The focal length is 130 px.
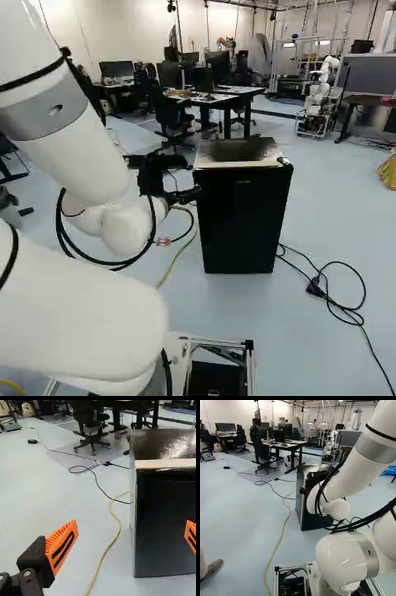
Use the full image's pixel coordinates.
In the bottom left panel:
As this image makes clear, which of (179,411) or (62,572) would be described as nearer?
(62,572)

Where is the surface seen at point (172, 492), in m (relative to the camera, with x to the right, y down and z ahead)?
(0.223, -0.017, 0.369)

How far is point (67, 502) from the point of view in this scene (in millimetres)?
1545

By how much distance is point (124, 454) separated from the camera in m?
2.27

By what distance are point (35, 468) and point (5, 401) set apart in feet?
15.20

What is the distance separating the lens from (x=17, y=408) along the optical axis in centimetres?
554.8

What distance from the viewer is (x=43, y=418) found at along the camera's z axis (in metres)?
5.04

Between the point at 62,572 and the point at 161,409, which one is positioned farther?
the point at 161,409

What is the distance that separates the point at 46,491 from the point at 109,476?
0.77 meters

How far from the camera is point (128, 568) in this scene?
904 mm

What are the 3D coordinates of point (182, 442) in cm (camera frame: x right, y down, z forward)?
(32.8, -22.0, 46.7)

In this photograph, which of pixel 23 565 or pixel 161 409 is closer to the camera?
pixel 23 565

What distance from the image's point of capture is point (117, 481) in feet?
5.55

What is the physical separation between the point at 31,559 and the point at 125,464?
6.605 ft

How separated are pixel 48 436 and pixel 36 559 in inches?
144.53

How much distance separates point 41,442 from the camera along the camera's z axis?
3.10 metres

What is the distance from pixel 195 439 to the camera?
47.8 cm
